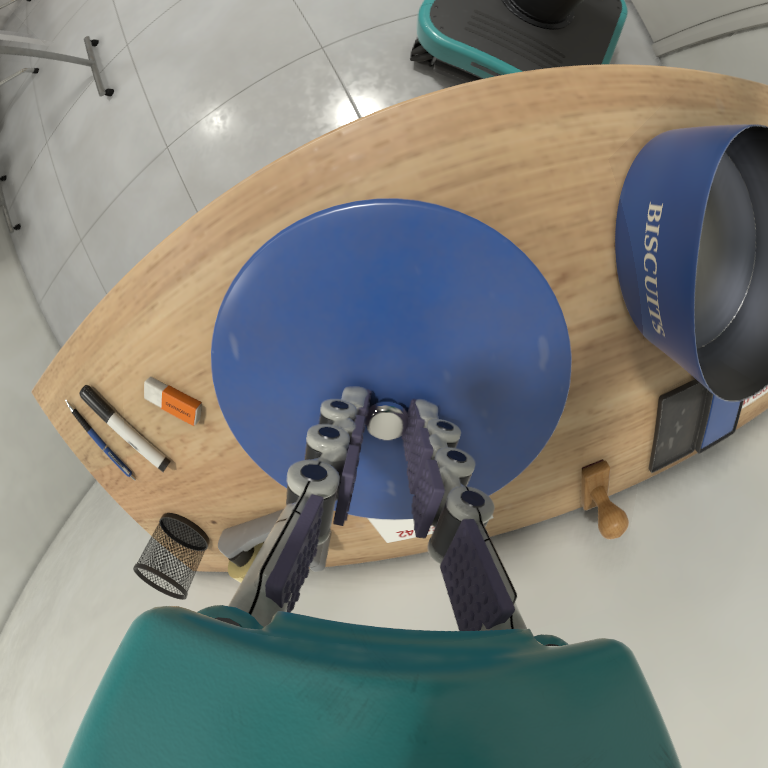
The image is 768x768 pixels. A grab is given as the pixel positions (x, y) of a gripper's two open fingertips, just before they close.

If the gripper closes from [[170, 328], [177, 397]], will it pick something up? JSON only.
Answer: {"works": false, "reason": "finger_hits_object"}

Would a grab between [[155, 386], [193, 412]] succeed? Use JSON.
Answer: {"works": false, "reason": "too_narrow"}

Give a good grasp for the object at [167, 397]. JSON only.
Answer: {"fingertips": [[163, 414], [191, 381]]}

